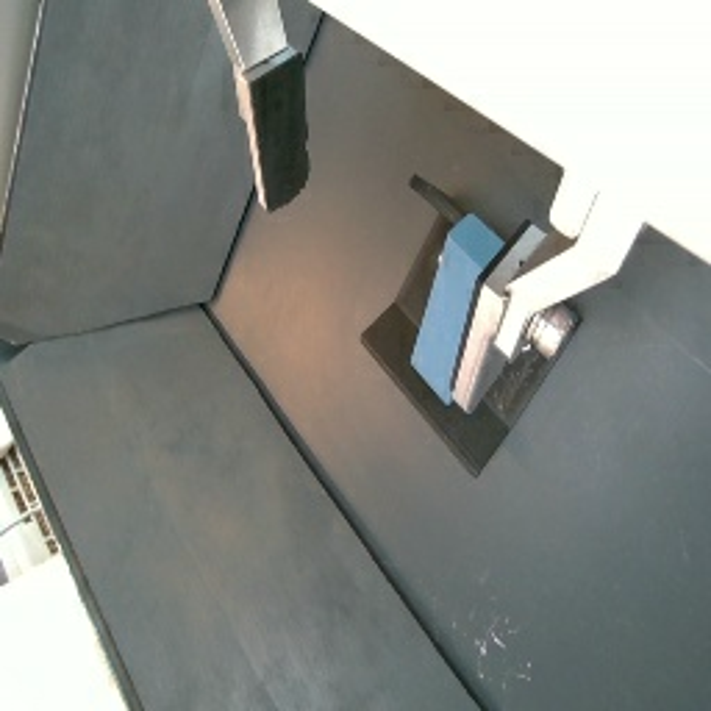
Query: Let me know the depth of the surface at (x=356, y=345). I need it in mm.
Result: About 394 millimeters from the camera.
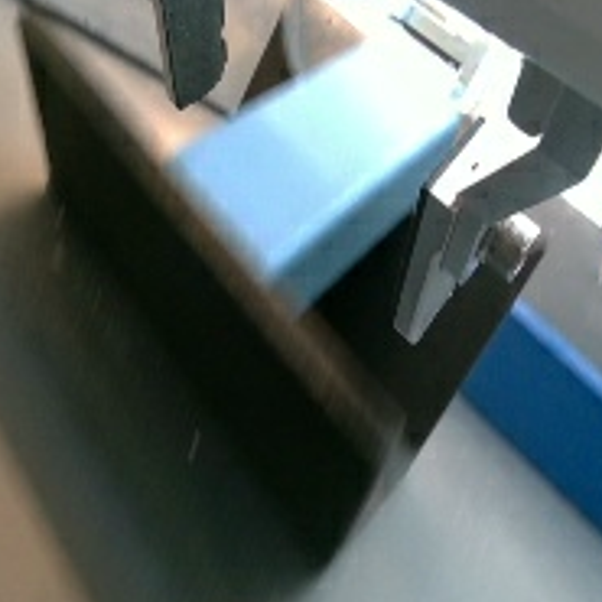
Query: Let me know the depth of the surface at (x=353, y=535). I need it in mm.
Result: About 134 millimeters from the camera.
